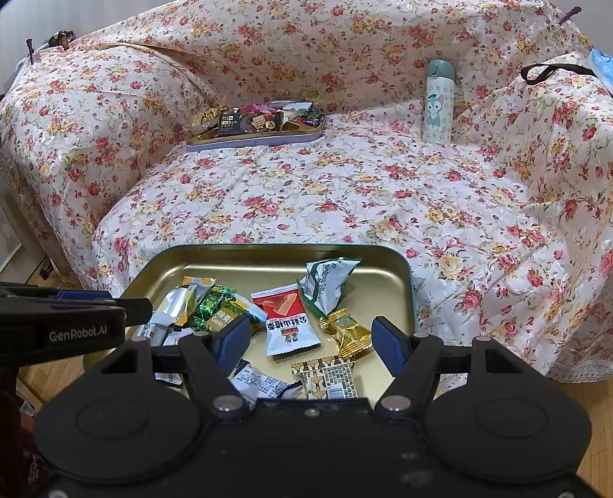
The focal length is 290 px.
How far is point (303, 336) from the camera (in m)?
0.251
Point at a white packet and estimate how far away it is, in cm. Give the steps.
Location: (326, 275)
Edge pixels: (307, 271), (341, 289)
Span in pixels = √((341 − 307)² + (289 − 271)²) = 38 px
Actual span ≈ 3.8 cm
Depth = focal length × actual span / span in pixels = 290 × 3.8 / 38 = 29.0 cm
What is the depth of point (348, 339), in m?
0.234
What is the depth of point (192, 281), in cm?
32.7
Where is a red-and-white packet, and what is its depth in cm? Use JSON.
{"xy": [290, 332], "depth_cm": 25.2}
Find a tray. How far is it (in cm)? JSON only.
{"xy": [379, 287], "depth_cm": 29.2}
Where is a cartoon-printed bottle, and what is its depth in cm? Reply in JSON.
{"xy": [439, 83], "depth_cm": 49.2}
